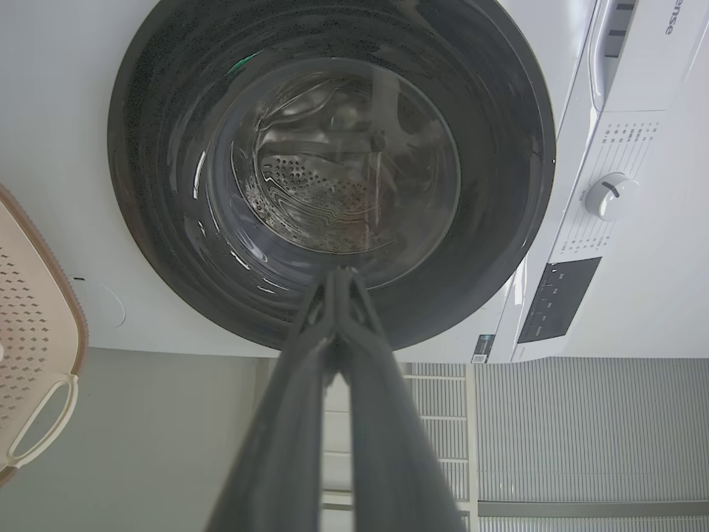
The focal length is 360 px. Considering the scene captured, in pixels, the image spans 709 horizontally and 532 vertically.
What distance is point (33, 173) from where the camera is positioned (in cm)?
44.1

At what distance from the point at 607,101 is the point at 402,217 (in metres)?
0.255

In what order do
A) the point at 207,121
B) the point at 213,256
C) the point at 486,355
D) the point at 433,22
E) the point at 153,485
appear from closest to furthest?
1. the point at 433,22
2. the point at 207,121
3. the point at 213,256
4. the point at 486,355
5. the point at 153,485

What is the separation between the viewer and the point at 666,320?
604mm

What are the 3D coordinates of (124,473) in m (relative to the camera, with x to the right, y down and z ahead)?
(-0.513, 0.465, 0.792)

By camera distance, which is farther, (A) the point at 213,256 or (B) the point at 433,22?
(A) the point at 213,256

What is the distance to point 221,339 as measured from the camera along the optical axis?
23.65 inches

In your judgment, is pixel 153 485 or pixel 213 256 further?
pixel 153 485

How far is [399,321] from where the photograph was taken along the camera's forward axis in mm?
513

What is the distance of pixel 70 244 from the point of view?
0.504 metres

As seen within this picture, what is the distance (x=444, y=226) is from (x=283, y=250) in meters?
0.238

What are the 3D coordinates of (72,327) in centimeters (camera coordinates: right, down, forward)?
(-37.6, 8.2, 46.8)

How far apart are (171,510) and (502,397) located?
146.3 centimetres

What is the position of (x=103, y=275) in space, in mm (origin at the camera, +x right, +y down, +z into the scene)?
(-379, 15, 534)

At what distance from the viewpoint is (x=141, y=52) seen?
0.327 meters

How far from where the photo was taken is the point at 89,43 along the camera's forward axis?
353 mm

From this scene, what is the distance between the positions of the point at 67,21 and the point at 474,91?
0.417 meters

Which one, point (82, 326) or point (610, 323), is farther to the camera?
point (610, 323)

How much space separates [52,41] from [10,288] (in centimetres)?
30.0

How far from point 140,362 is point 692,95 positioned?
3.487 ft

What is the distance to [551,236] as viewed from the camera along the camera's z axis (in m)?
0.472

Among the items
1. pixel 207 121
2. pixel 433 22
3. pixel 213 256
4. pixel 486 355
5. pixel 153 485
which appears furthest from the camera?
pixel 153 485

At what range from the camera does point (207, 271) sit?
0.482 m
